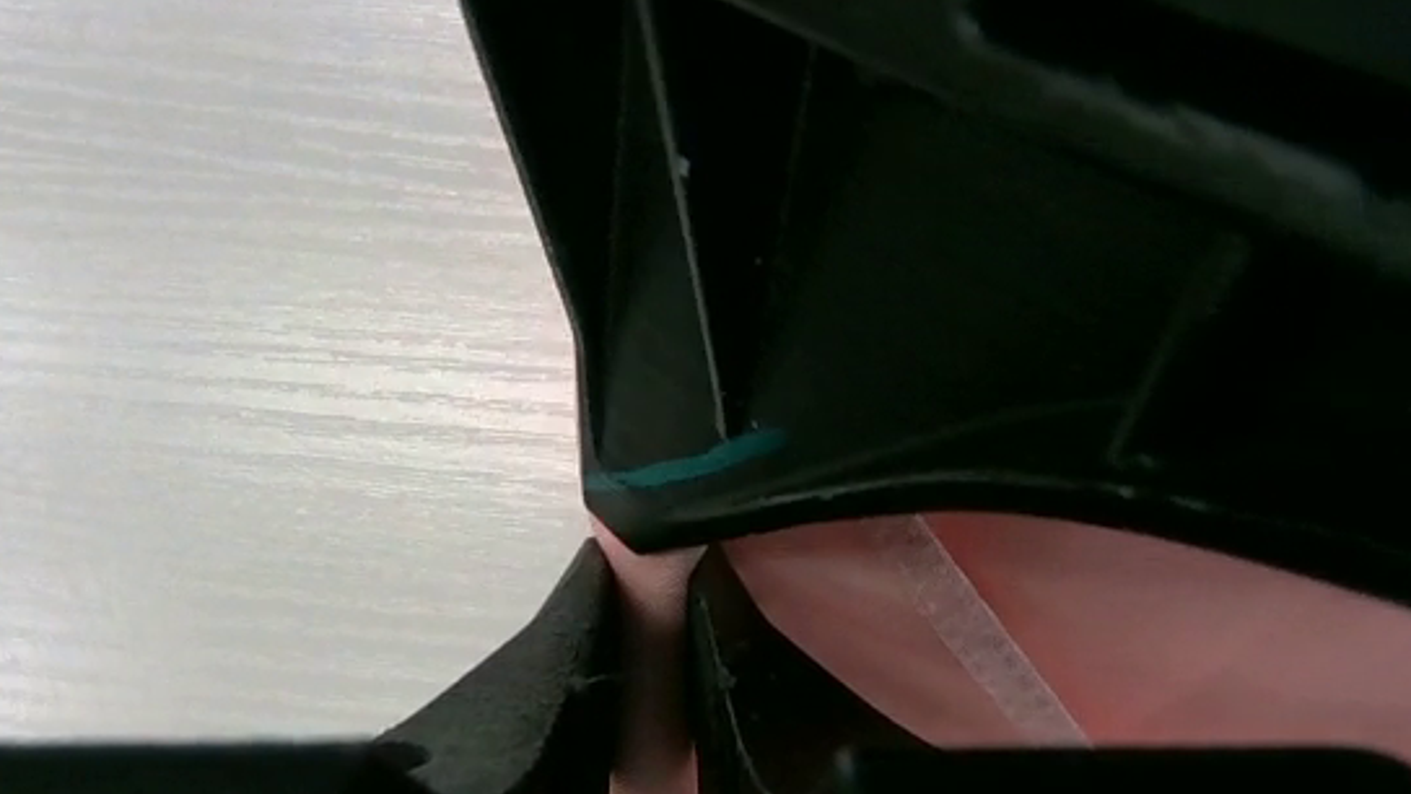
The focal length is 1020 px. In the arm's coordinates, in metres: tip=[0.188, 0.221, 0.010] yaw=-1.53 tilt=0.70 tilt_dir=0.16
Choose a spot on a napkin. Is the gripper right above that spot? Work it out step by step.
Napkin: pixel (1212, 670)
Going straight down, the gripper lands at: (648, 577)
Error right in the image ≈ 0.085 m
Error up in the image ≈ -0.015 m
Image right, in the arm's axes = (cos(yaw), sin(yaw)) = (cos(-1.53), sin(-1.53)) = (0.041, -0.999)
Image up, in the arm's axes = (-sin(yaw), cos(yaw)) = (0.999, 0.041)
Move = error right × image right + error up × image up = 0.085 × (0.041, -0.999) + (-0.015) × (0.999, 0.041) = (-0.011, -0.086) m
Goal = tip + move = (0.188, 0.221) + (-0.011, -0.086) = (0.177, 0.135) m
Distance to move = √((-0.011)² + (-0.086)²) = 0.087 m
Lined up (within 0.02 m)? 0.087 ≥ 0.02, so no
